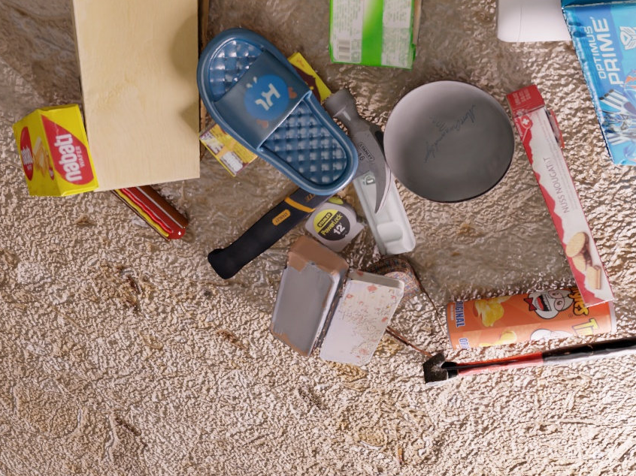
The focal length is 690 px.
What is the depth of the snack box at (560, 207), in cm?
80.7
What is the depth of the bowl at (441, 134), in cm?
79.0
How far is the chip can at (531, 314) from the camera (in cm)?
90.5
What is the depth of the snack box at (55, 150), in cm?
78.5
